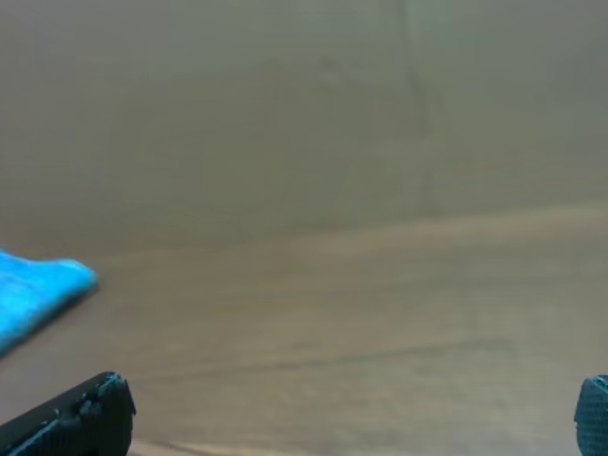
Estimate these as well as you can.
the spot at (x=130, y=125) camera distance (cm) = 72
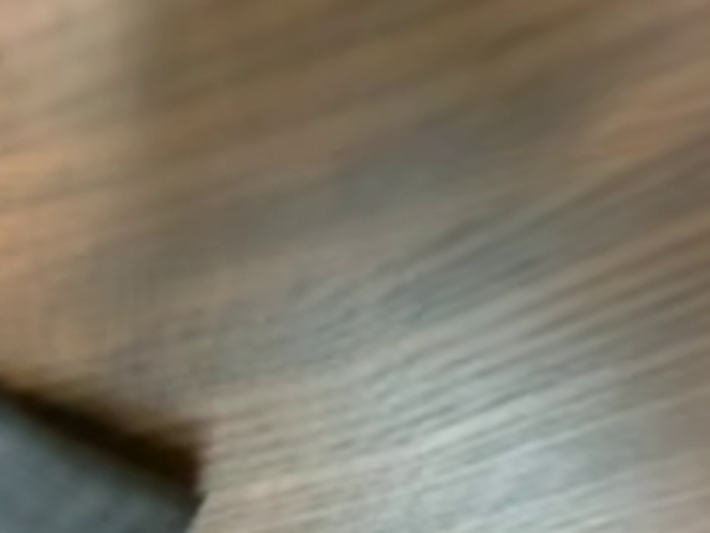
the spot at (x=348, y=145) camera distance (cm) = 18
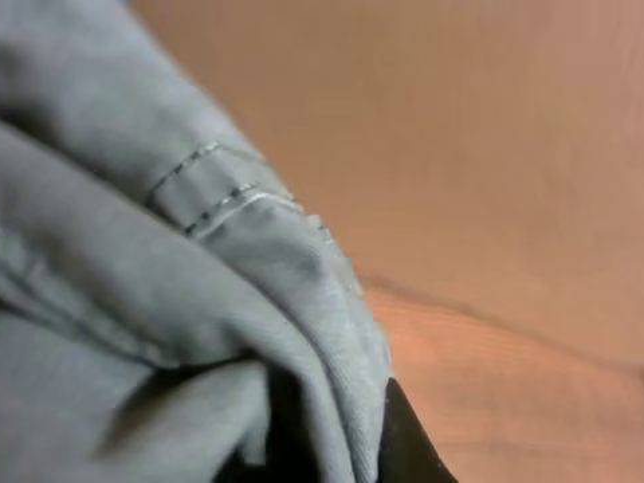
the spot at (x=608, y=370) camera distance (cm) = 80
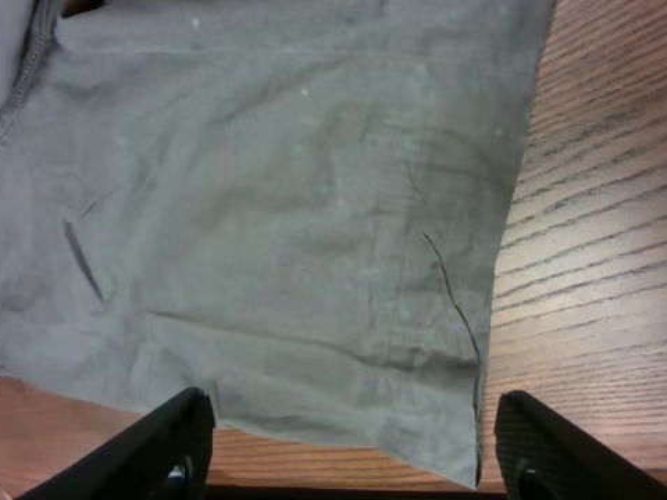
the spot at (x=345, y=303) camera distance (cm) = 25
